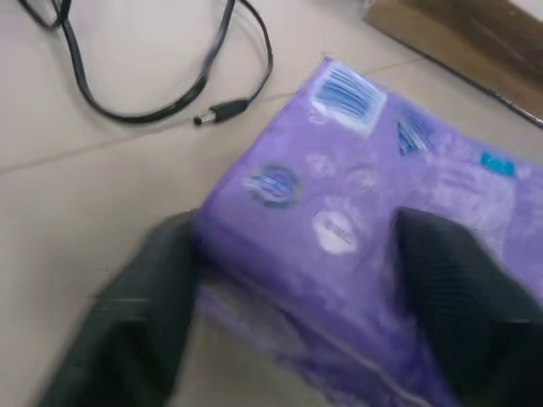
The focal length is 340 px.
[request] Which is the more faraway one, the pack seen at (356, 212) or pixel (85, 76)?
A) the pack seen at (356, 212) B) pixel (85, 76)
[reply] B
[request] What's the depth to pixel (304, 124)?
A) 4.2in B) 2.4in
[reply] A
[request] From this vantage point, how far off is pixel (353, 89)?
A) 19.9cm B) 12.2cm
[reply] B
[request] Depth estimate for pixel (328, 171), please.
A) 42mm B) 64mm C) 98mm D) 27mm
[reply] C
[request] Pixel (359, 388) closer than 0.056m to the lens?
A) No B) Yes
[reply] A
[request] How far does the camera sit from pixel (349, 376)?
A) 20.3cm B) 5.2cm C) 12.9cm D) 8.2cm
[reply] D
